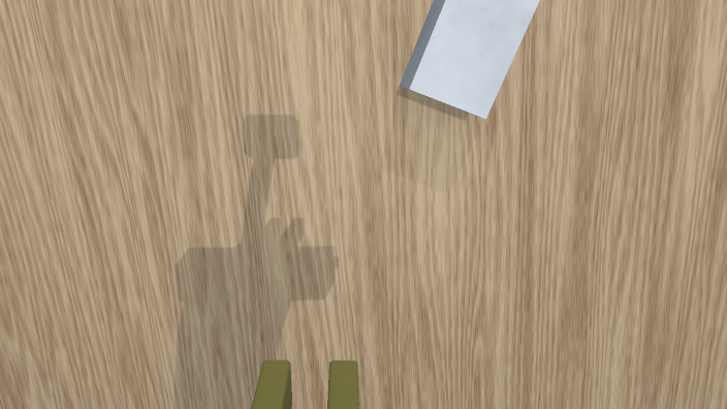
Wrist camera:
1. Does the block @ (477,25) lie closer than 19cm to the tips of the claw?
No
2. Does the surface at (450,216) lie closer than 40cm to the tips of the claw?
Yes
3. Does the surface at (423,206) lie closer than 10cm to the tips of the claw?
No
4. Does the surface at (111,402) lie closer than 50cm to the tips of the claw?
Yes
